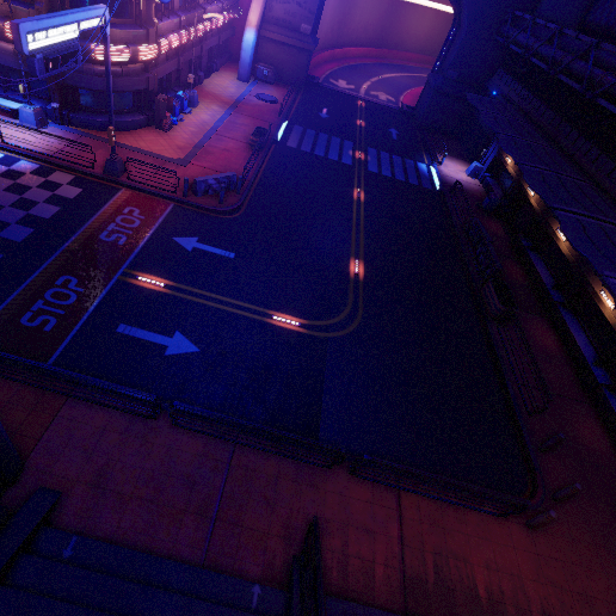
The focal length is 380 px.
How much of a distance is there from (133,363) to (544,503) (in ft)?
45.5

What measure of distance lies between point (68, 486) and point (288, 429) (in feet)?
20.0

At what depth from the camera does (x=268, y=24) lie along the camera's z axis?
34105 millimetres

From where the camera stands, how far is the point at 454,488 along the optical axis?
11.5 metres

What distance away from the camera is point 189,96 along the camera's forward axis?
2663 centimetres

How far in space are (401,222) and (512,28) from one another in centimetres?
2133

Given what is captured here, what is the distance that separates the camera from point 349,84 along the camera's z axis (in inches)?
1741

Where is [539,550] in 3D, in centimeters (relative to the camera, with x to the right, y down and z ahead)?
(654, 691, 1191)

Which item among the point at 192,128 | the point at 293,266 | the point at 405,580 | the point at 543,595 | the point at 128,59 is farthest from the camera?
the point at 192,128

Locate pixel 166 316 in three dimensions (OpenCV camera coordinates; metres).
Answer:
(-5.29, 0.31, 13.83)

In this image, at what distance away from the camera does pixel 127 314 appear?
527 inches

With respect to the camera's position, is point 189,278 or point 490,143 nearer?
point 189,278

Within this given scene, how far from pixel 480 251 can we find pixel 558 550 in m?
15.2

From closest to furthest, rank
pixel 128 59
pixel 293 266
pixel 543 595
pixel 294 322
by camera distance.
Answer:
pixel 543 595, pixel 294 322, pixel 293 266, pixel 128 59

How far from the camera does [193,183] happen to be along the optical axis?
62.5ft

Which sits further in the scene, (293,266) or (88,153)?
(88,153)

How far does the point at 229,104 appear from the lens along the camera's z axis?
2952 centimetres

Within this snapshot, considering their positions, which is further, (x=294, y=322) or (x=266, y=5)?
(x=266, y=5)

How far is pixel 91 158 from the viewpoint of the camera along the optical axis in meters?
19.1

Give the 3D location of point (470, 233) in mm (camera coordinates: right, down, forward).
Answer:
(9750, -4590, 23748)

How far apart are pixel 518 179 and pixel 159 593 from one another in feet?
95.4

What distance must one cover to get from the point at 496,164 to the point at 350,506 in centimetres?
2944

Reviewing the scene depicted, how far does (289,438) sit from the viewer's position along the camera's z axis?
10.7m
